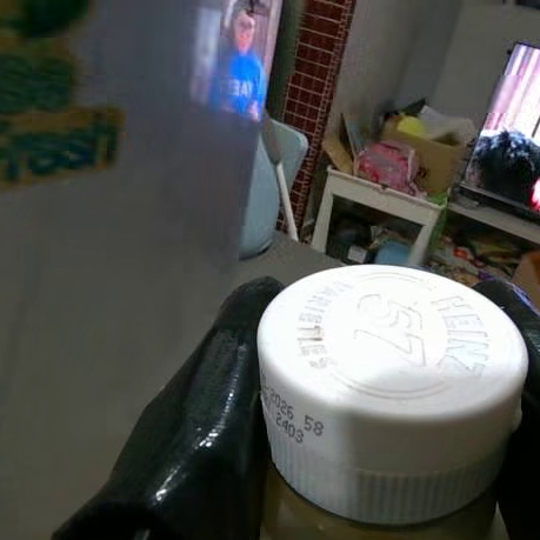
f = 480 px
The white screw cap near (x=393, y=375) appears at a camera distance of 2.3 in.
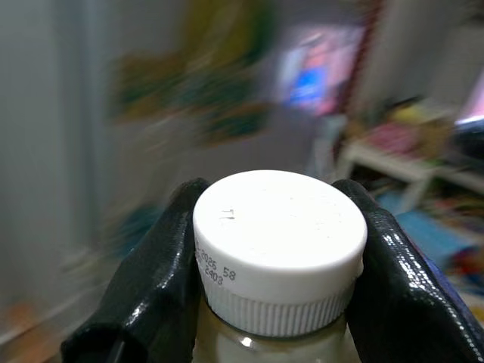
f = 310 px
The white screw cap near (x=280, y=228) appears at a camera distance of 2.4 in.
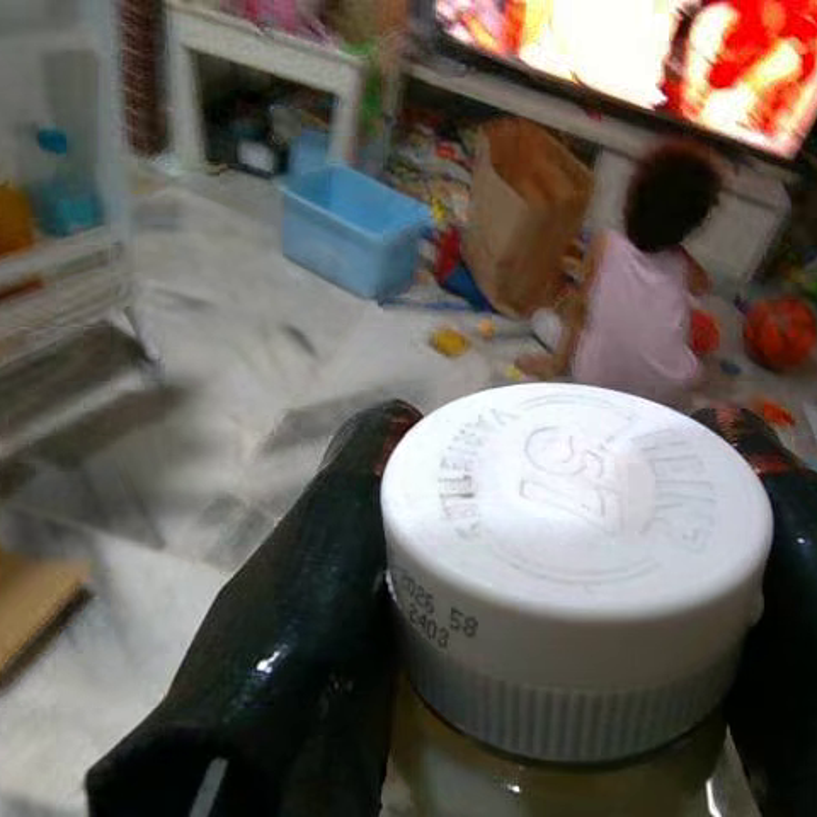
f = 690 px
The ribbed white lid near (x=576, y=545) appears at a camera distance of 2.3 in.
